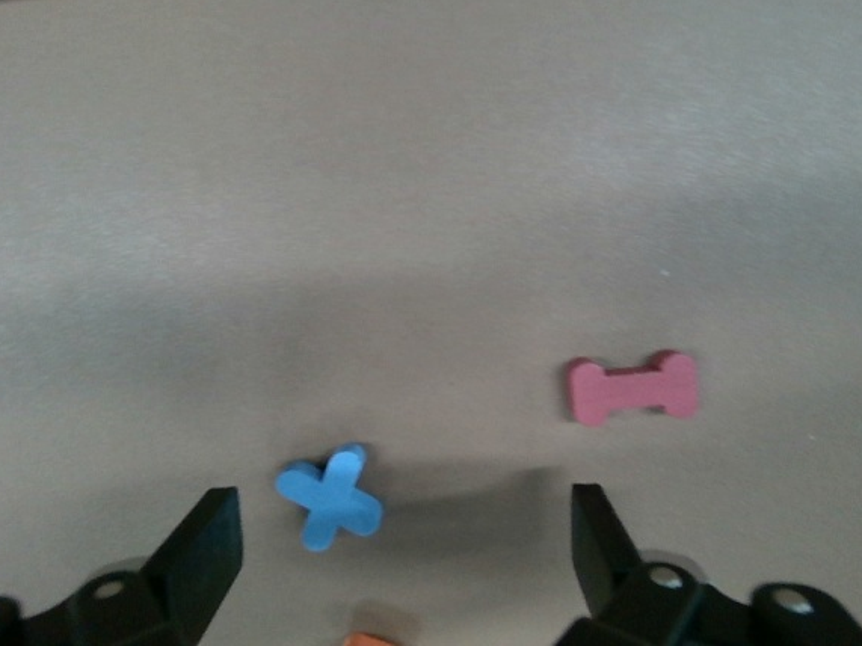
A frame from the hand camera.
Find the depth of the small blue foam X-shaped letter @ <335, 503>. Use a full sentence.
Relative to the camera, the small blue foam X-shaped letter @ <335, 503> sits at a depth of 15.8 centimeters.
How far is the small blue foam X-shaped letter @ <335, 503> displaced sideways from the gripper fingers? Use a full sentence.
The lateral shift required before the jaws line up with the small blue foam X-shaped letter @ <335, 503> is 1.9 centimeters to the left.
